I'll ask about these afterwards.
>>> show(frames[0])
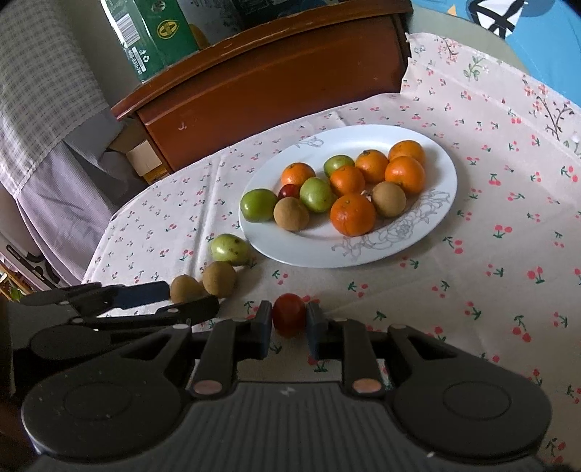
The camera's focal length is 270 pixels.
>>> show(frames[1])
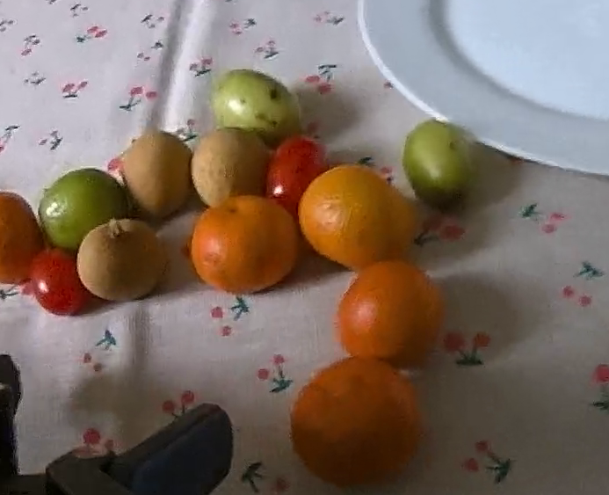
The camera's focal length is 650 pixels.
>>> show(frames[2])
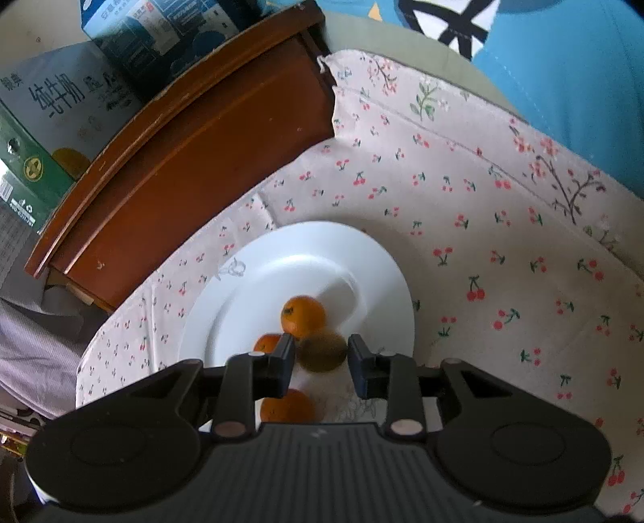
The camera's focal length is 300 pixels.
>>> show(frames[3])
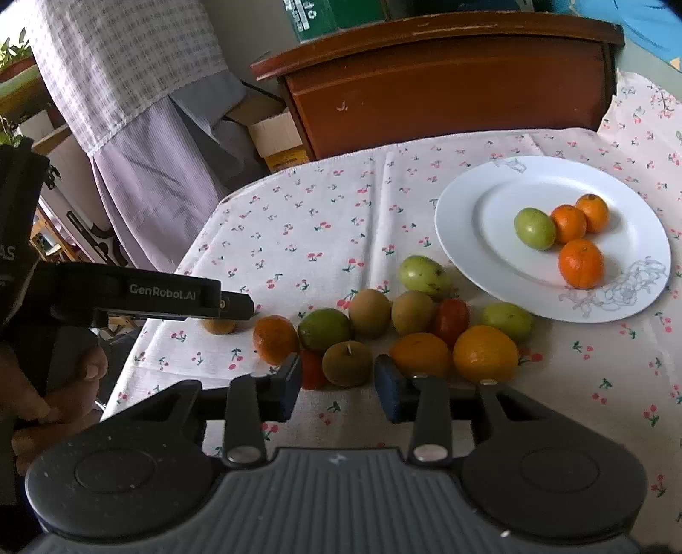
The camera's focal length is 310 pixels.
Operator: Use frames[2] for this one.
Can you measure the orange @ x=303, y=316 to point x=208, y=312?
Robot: 11.6 centimetres.
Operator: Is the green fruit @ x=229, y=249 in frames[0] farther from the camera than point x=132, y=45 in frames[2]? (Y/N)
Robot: N.
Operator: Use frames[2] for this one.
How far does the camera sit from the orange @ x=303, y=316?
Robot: 19.5 centimetres.
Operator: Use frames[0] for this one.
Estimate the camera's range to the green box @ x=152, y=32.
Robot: 26.2 centimetres.
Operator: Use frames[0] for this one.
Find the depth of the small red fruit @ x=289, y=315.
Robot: 13.3 centimetres.
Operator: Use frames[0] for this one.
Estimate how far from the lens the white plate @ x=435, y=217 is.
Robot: 16.9 centimetres.
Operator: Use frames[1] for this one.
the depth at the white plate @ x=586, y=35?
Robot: 25.2 centimetres.
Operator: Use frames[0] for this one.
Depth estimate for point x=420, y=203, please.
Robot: 18.8 centimetres.
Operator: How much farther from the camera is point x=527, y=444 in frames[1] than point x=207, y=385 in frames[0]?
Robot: 10.4 centimetres.
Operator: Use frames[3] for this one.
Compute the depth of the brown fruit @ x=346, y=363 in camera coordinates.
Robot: 16.5 centimetres.
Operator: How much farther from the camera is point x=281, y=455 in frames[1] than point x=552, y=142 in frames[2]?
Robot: 7.6 centimetres.
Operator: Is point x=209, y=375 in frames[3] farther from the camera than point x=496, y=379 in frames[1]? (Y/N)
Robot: Y.
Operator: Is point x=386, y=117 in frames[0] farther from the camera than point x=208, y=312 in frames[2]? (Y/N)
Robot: Y.
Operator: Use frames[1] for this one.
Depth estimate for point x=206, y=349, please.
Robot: 19.9 centimetres.
